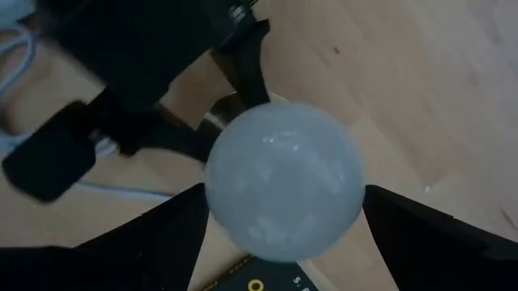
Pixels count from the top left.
[INFO] the bulb @ (285, 186) relative offset (hand frame): left 0.2 cm, up 1.0 cm and back 1.3 cm
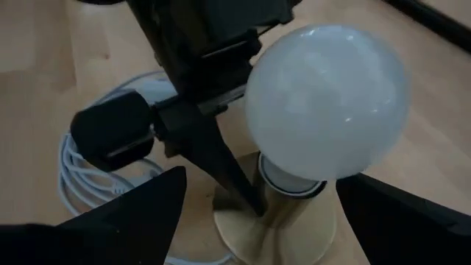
[INFO] the white globe @ (327, 93) relative offset (hand frame): right 1.7 cm, up 4.2 cm and back 2.4 cm
